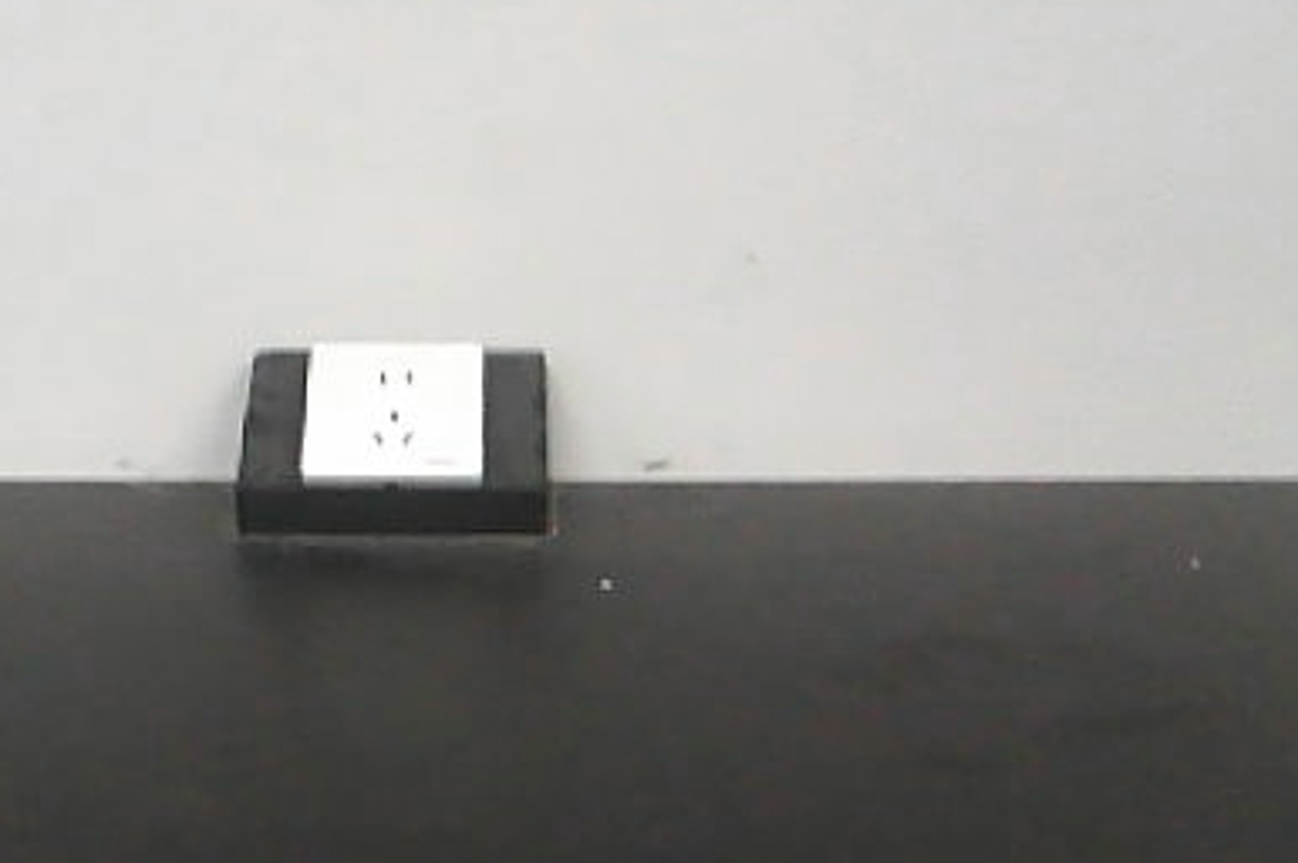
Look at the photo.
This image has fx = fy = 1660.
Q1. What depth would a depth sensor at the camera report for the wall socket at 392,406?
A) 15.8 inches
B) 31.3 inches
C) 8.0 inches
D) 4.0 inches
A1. B

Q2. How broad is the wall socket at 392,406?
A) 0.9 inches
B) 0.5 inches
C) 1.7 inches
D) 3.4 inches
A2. D

